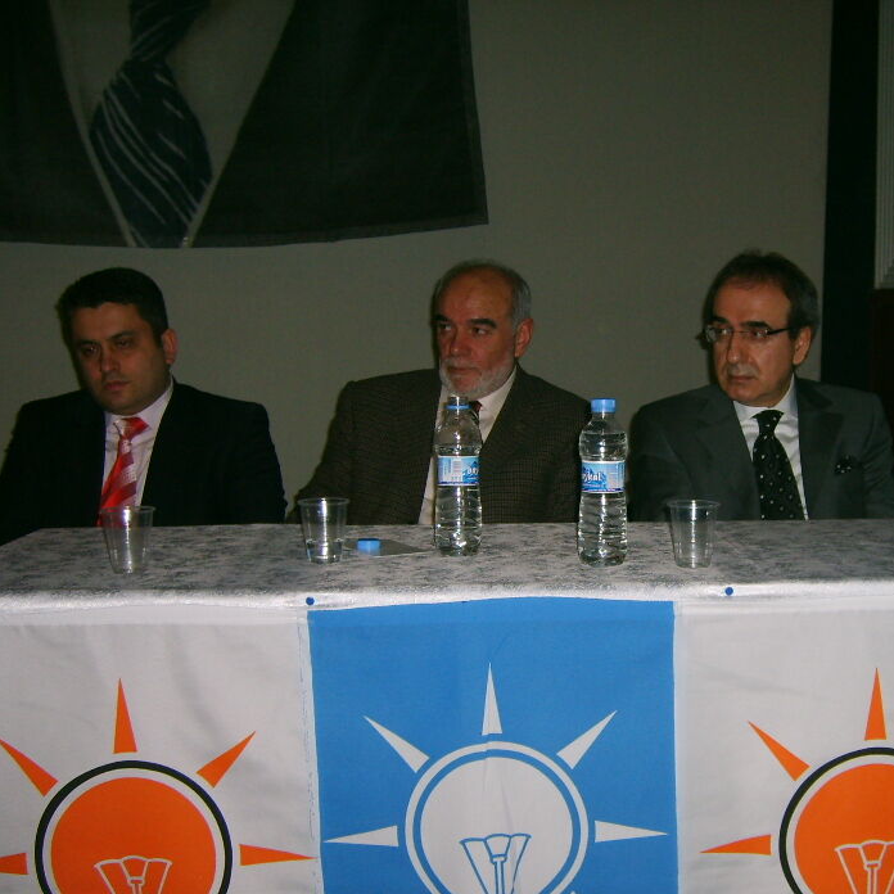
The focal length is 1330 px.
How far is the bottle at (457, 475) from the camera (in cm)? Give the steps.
Endpoints: (456, 394), (456, 555)
Real size ~ 21.9 cm
Apparent size = 555 - 394 = 161 px
Distance from the camera = focal length * real size / apparent size = 1330 * 21.9 / 161 = 180.9 cm
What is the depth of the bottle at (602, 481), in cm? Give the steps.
Endpoints: (602, 397), (602, 566)
Real size ~ 21.8 cm
Apparent size = 566 - 397 = 169 px
Distance from the camera = focal length * real size / apparent size = 1330 * 21.8 / 169 = 171.6 cm
